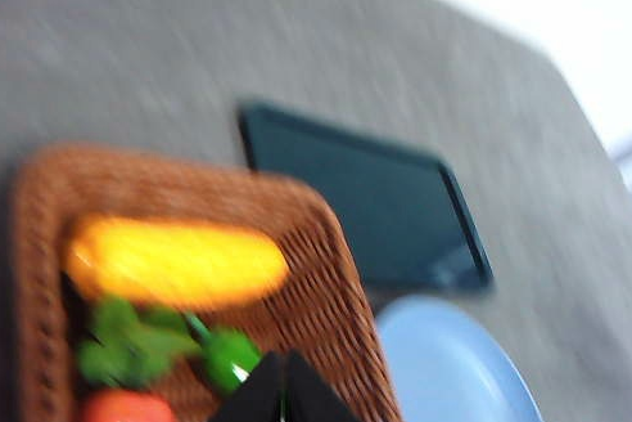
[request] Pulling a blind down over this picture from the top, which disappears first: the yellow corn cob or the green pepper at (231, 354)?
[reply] The yellow corn cob
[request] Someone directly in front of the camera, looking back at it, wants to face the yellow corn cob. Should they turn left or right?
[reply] Right
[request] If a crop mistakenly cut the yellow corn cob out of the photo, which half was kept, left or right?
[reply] Right
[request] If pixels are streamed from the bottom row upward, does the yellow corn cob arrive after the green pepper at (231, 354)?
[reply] Yes
